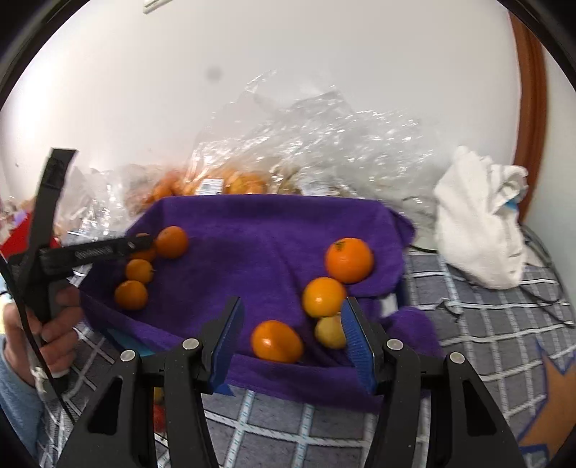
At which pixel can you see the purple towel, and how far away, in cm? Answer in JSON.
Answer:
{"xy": [266, 230], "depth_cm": 27.3}

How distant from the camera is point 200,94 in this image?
1.133 ft

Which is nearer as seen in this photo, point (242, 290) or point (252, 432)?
point (252, 432)

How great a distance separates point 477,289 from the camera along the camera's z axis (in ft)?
0.58

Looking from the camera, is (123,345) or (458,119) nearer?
(123,345)

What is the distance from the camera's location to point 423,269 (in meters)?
0.21

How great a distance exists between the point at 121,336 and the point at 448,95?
0.61 meters

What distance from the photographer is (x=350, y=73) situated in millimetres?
292

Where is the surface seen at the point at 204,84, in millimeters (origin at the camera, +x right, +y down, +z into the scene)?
(-176, -322, 331)

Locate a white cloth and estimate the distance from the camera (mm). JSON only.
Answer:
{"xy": [479, 223], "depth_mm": 166}

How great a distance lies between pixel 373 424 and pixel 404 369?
93mm

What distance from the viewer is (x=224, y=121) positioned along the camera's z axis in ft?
1.13

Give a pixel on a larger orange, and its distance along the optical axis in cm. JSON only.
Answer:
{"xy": [348, 260], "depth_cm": 18.4}

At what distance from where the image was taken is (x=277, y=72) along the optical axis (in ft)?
1.02

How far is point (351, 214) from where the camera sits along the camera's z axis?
25.5cm

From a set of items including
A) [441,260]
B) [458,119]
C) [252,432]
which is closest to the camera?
[252,432]

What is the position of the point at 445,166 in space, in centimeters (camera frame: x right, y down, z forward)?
(29.8, -15.3, 33.7)

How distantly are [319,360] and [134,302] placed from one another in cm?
17.9

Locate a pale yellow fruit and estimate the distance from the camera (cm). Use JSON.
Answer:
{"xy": [329, 332], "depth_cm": 14.4}

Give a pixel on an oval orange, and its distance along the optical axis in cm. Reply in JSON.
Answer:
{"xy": [276, 341], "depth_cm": 13.6}

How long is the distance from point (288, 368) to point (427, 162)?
0.35 meters

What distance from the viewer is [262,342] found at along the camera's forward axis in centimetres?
13.6

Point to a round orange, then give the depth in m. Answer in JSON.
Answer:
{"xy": [323, 296], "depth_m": 0.163}
